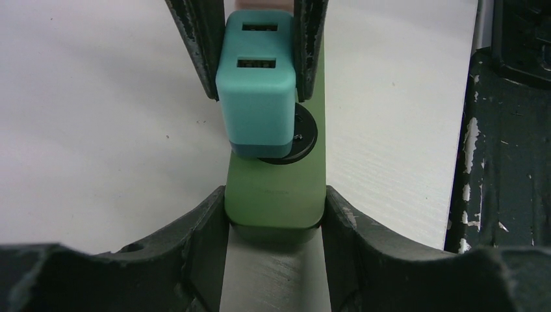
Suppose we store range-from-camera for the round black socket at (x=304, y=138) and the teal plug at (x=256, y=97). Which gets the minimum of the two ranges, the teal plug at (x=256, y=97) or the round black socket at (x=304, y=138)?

the teal plug

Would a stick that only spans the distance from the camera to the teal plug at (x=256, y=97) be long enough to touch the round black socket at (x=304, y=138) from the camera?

no

